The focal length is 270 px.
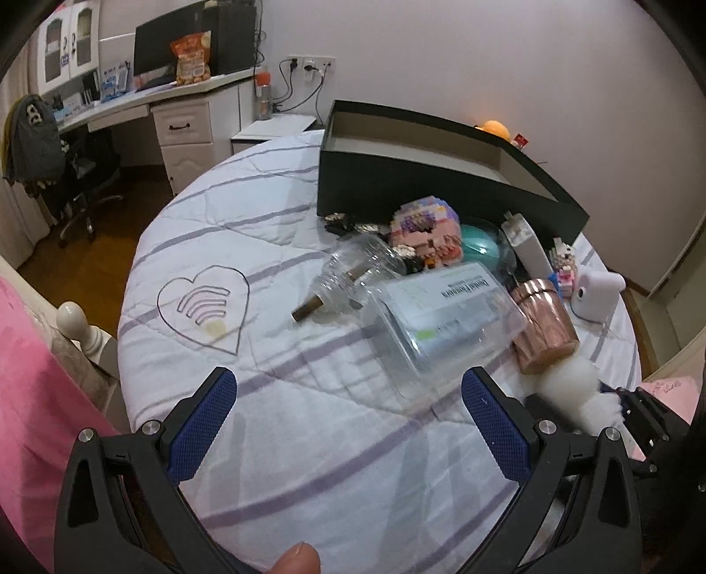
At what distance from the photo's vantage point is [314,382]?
13.2 cm

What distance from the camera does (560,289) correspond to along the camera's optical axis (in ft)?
0.642

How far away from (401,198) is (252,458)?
19.8 centimetres

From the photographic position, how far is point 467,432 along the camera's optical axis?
122 mm

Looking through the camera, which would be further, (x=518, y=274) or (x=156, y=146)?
(x=156, y=146)

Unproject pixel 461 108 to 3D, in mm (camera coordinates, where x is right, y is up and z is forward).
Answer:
(582, 919, 1057)

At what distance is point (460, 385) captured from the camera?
0.459 feet

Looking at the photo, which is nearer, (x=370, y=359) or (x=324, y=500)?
(x=324, y=500)

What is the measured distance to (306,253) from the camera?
18.9 cm

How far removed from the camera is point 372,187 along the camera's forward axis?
0.636 ft

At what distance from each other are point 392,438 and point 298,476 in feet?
0.160

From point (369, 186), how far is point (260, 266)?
0.323 ft

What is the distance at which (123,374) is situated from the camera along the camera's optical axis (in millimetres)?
120

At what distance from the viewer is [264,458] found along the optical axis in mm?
104

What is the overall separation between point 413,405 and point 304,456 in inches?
2.40

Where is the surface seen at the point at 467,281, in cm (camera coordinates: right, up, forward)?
(7.2, 0.6, 15.1)
